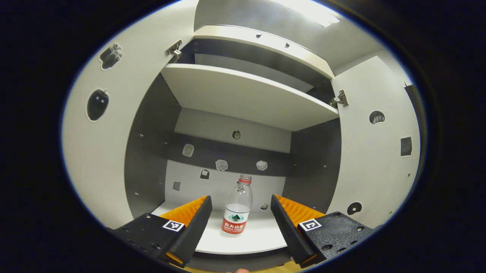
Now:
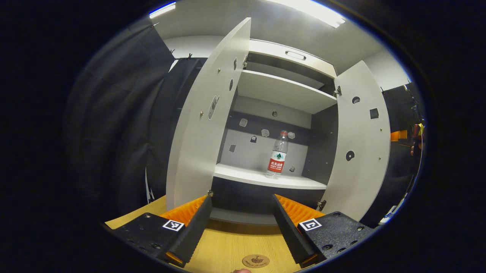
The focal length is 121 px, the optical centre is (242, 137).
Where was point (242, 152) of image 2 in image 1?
[191, 191]
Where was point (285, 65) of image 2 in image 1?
[255, 54]
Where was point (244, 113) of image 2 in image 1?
[189, 136]
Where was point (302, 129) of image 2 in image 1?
[278, 155]
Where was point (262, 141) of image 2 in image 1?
[217, 176]
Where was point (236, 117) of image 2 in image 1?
[177, 142]
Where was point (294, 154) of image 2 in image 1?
[266, 189]
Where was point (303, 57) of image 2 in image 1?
[285, 44]
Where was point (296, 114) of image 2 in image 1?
[269, 133]
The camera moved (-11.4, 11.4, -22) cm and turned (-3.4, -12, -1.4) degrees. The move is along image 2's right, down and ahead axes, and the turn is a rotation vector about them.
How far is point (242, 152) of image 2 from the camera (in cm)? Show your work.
In image 1: (191, 191)
Lens distortion: too large to triangulate
Depth ≈ 65.4 cm
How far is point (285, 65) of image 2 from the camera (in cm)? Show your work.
In image 1: (255, 54)
Lens distortion: too large to triangulate
Depth ≈ 47.6 cm
